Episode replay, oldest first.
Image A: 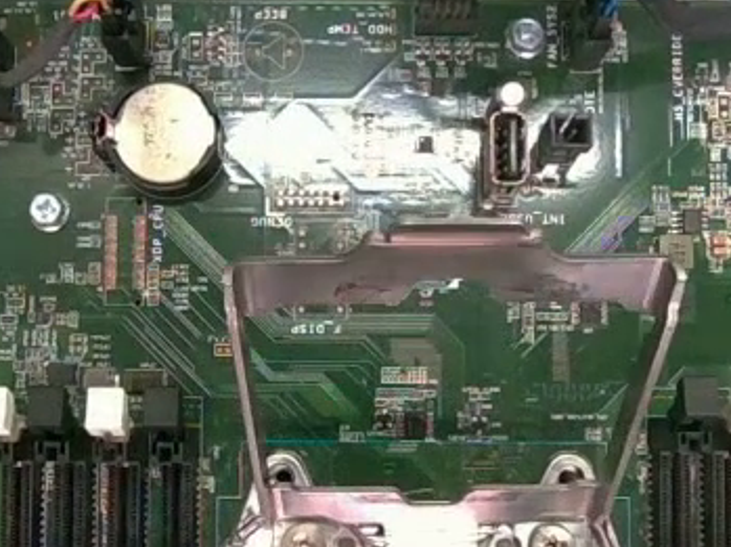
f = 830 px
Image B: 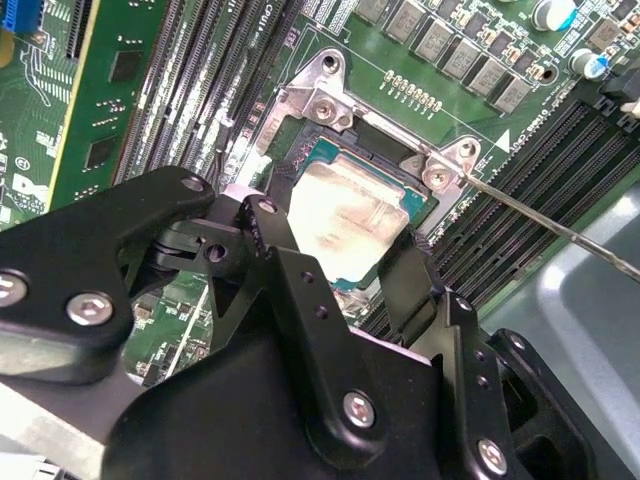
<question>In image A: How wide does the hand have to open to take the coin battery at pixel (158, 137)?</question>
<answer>approximately 1.0 inches</answer>
